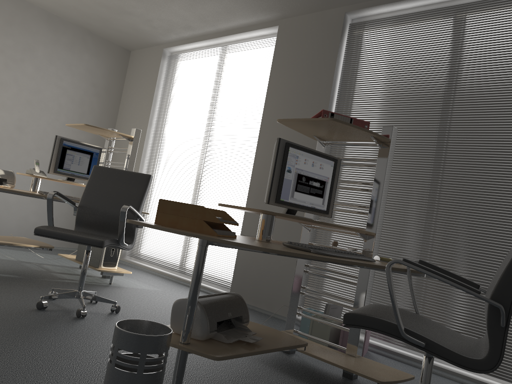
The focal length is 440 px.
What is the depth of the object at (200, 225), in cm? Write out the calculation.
Opposite edges: (155, 218), (234, 232)
True size: about 36.5 cm
Apparent size = sqrt((234 - 155)^2 + (232 - 218)^2) = 80 px
Distance from the camera = focal length * true size / apparent size = 440 * 36.5 / 80 = 200.8 cm
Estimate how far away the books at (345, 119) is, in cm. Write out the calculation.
Opposite edges: (316, 113), (369, 124)
True size: about 34.1 cm
Apparent size = sqrt((369 - 316)^2 + (124 - 113)^2) = 54 px
Distance from the camera = focal length * true size / apparent size = 440 * 34.1 / 54 = 277.9 cm
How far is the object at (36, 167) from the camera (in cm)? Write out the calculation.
Opposite edges: (25, 173), (45, 173)
True size: about 18.9 cm
Apparent size = 45 - 25 = 20 px
Distance from the camera = focal length * true size / apparent size = 440 * 18.9 / 20 = 415.8 cm
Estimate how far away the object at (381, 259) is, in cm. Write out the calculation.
Opposite edges: (373, 257), (391, 260)
True size: about 10.5 cm
Apparent size = sqrt((391 - 373)^2 + (260 - 257)^2) = 18 px
Distance from the camera = focal length * true size / apparent size = 440 * 10.5 / 18 = 256.7 cm
